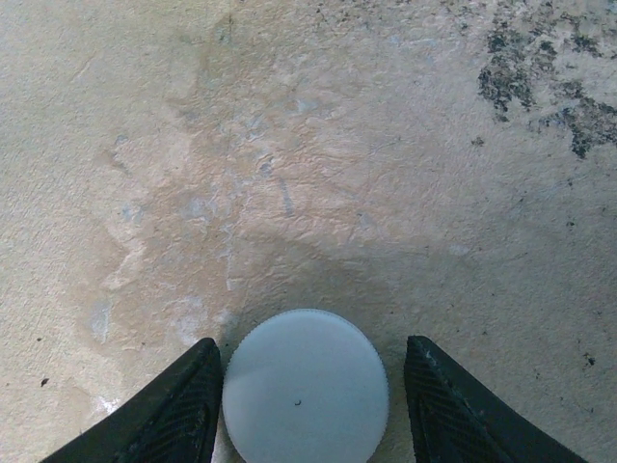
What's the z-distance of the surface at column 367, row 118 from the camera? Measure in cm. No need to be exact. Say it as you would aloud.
Eleven centimetres
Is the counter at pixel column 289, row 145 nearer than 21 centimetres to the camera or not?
Yes
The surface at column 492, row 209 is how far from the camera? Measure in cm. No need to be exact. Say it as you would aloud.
Eleven centimetres
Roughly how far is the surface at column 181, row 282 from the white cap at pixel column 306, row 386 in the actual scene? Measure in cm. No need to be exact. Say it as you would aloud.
Four centimetres
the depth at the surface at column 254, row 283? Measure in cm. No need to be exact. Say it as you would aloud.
Ten centimetres
